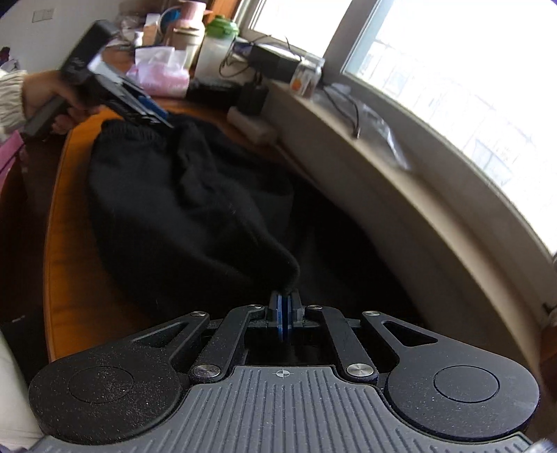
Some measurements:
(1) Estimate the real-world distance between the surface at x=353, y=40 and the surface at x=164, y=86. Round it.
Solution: approximately 42 cm
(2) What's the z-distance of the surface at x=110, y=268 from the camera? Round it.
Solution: approximately 18 cm
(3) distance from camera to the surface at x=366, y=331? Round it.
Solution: approximately 8 cm
